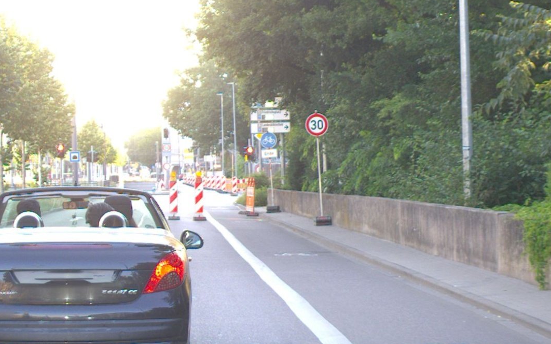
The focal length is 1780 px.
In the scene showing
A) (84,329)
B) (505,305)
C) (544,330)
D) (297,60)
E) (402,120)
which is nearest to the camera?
(84,329)

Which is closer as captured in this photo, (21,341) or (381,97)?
(21,341)

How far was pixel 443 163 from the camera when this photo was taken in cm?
3265

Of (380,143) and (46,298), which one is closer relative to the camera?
(46,298)

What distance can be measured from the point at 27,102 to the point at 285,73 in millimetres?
9104

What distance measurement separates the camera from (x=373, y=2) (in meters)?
45.2

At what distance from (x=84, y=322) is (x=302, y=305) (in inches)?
335

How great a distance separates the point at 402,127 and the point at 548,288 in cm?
2139

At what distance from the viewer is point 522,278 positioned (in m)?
22.3

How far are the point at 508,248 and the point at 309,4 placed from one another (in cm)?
2820

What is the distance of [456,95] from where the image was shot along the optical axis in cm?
3431

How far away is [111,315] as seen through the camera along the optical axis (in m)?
11.3

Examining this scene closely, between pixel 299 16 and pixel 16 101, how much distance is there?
1152 centimetres

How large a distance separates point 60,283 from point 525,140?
18753 millimetres

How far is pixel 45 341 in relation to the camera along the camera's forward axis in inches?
442

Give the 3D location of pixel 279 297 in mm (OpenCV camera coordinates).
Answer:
(45, 1484, 21125)

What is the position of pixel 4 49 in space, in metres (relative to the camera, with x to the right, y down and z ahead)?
(-8.62, -3.87, 56.48)

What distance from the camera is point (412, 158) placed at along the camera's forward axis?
34762mm

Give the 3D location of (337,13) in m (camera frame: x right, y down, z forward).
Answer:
(1.57, -4.00, 45.19)

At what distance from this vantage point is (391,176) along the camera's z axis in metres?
39.5

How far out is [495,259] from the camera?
79.4 ft

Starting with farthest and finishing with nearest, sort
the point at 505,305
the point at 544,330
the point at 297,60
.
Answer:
the point at 297,60, the point at 505,305, the point at 544,330

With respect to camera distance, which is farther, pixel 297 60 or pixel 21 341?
pixel 297 60
